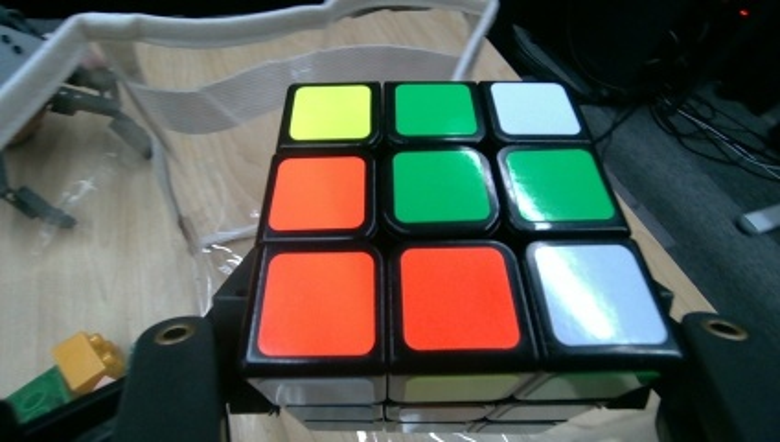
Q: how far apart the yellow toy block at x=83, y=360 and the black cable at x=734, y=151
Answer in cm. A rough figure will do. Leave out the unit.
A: 199
